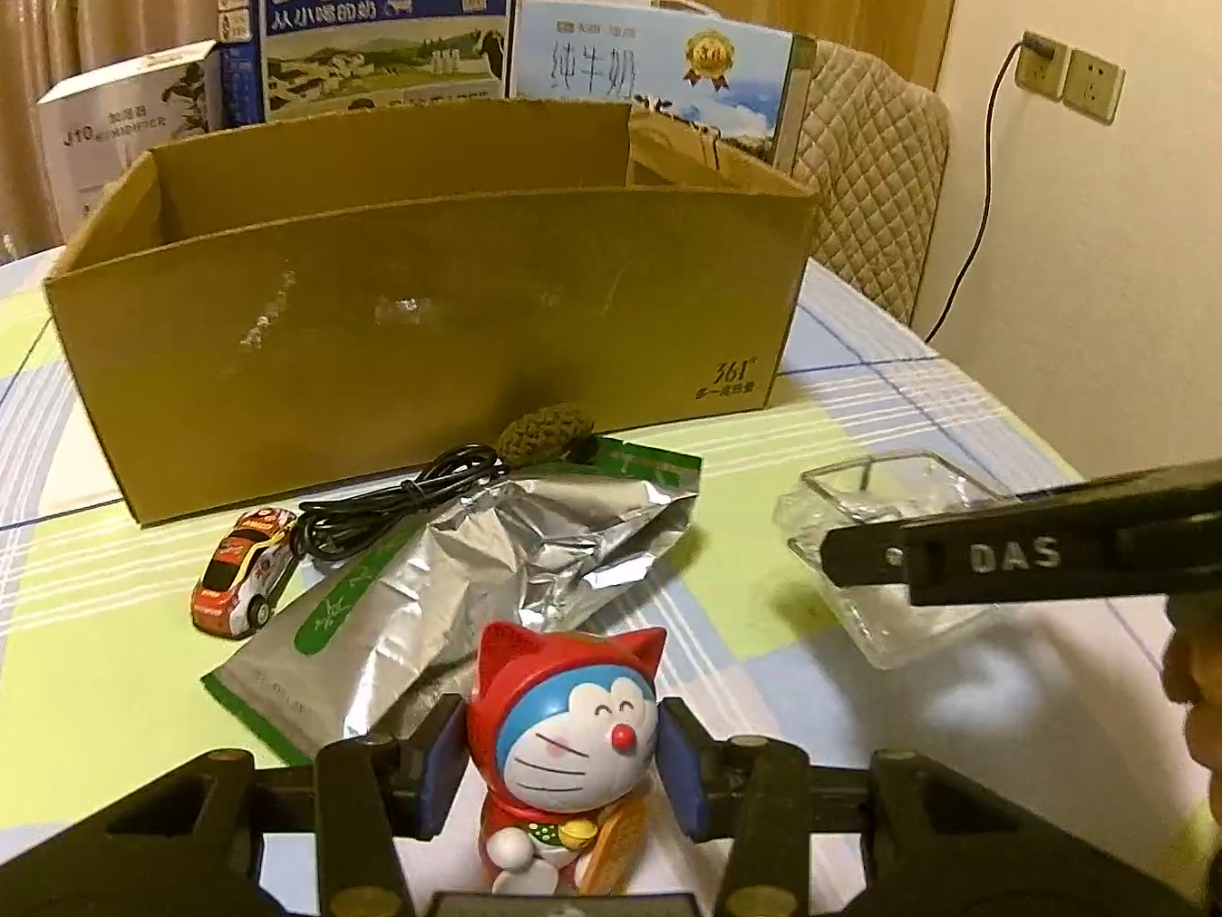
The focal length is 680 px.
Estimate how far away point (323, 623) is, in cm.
20.3
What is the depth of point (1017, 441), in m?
0.375
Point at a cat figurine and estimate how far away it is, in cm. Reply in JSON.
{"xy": [565, 710], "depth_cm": 13.3}
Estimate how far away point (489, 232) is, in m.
0.236
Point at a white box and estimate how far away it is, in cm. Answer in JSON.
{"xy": [101, 117], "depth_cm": 31.9}
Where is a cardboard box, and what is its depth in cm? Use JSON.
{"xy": [429, 277], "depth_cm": 24.0}
